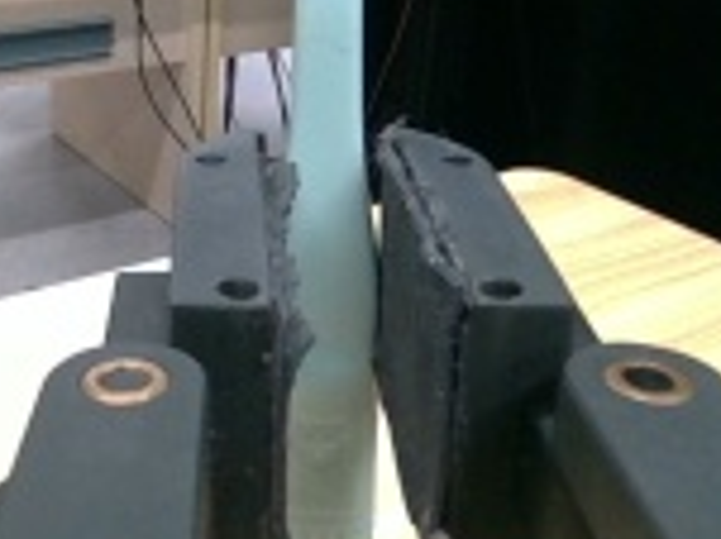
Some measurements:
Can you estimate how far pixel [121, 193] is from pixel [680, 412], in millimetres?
About 1862 millimetres.
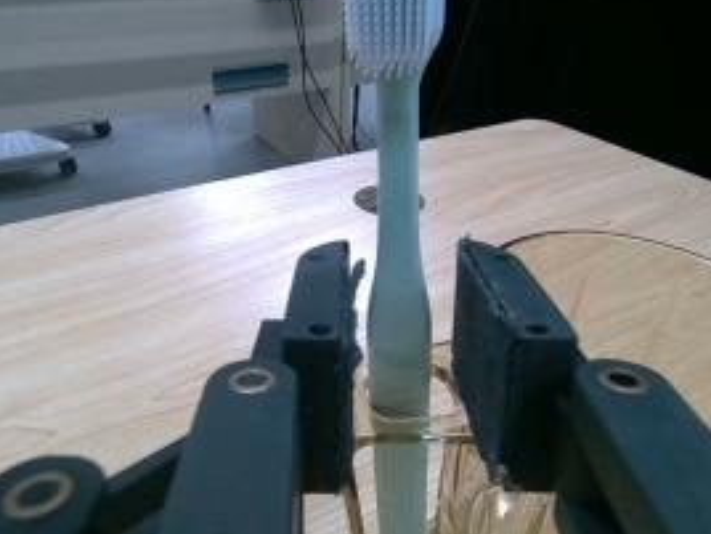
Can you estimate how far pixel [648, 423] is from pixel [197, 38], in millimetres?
About 1448 millimetres.
